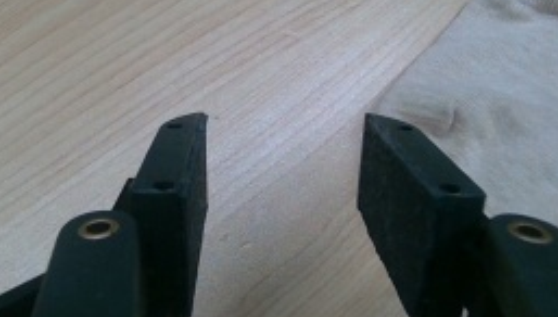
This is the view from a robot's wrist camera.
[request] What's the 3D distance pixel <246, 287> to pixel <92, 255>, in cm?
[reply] It's about 7.9 cm.
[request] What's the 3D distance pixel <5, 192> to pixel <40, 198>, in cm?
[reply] It's about 1.2 cm.
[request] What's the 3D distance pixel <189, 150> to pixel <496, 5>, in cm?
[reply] It's about 15.7 cm.
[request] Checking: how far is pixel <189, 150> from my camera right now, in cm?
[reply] I'd estimate 8.7 cm.
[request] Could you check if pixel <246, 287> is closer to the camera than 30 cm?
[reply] Yes
